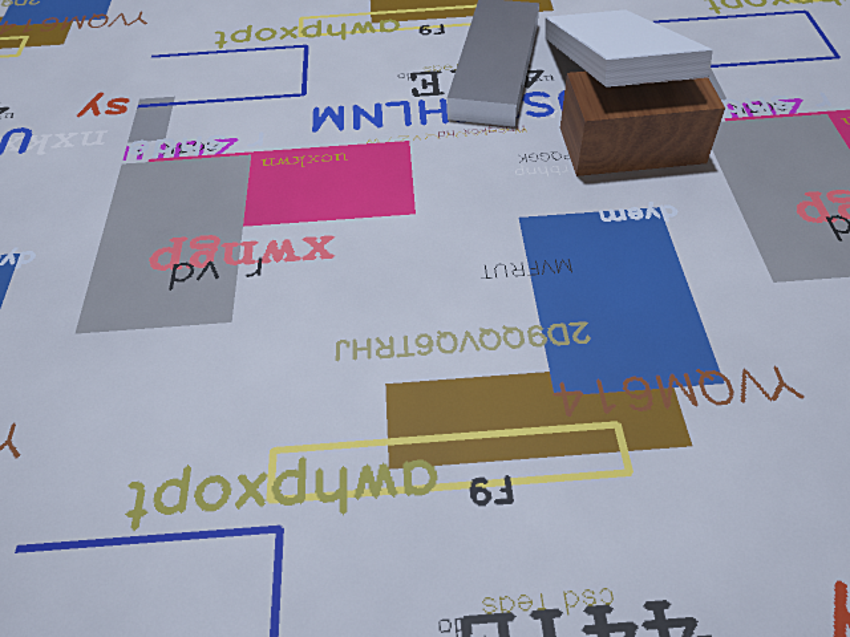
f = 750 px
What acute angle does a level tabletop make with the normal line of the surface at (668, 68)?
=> 22°.
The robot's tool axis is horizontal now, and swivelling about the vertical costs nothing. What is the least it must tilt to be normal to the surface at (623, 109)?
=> 90°.
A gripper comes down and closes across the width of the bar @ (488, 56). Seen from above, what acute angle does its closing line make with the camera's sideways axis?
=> 15°.
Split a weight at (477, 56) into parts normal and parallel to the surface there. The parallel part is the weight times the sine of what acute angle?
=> 0°.
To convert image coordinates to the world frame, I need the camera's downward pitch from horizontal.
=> 52°.
